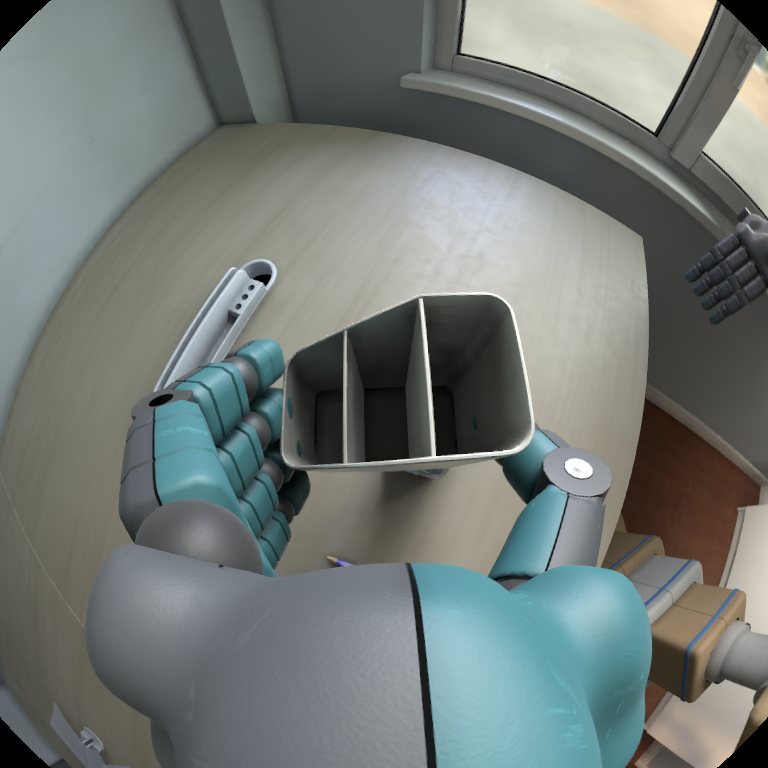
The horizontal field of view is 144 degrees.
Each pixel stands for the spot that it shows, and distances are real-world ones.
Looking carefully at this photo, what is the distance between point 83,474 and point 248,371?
500 millimetres

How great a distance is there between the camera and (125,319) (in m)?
0.40

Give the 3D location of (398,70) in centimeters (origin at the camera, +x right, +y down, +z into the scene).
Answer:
(3.5, -76.5, 46.6)

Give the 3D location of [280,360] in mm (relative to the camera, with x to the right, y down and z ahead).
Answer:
(-53, -12, 150)

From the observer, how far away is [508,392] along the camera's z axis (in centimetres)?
11.7

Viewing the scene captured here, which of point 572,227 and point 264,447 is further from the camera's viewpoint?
point 572,227

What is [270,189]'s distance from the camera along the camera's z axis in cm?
47.4

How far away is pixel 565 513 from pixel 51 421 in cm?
76.0

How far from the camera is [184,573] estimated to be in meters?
0.03

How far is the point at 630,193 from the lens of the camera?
475 millimetres

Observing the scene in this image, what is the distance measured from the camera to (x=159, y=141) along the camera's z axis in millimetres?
486

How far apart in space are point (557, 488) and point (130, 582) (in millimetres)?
121

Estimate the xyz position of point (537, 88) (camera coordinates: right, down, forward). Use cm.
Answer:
(36.8, -70.8, 42.0)

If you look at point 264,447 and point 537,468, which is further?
point 264,447

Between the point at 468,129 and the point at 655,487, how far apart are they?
5.174 feet

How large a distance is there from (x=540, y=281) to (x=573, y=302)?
0.06 metres

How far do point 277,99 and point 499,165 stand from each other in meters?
0.69

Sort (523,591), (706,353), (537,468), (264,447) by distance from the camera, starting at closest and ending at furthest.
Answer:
(523,591) → (537,468) → (264,447) → (706,353)

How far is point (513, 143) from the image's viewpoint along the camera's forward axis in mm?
546

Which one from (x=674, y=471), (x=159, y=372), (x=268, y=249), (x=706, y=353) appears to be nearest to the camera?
(x=159, y=372)

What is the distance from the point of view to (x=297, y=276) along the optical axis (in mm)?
402

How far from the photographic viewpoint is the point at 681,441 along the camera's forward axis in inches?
39.94

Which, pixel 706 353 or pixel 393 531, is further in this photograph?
pixel 706 353
